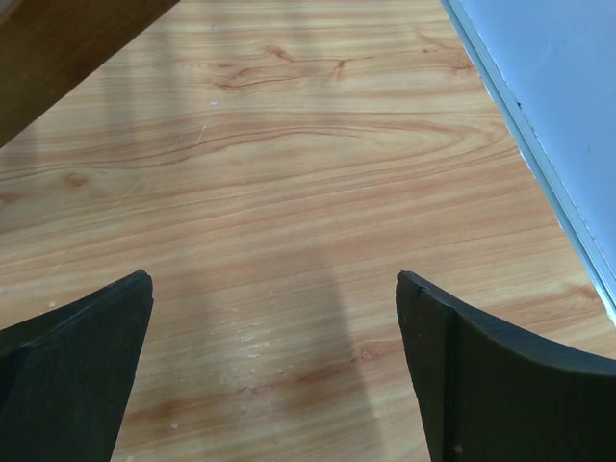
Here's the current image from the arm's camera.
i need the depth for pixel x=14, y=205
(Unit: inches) 7 in
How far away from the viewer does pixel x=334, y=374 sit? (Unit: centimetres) 19 cm
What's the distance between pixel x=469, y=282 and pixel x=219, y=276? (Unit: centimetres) 13 cm
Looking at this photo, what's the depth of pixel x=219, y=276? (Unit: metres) 0.19 m
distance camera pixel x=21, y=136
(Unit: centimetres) 19 cm
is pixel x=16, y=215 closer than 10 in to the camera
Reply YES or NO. YES
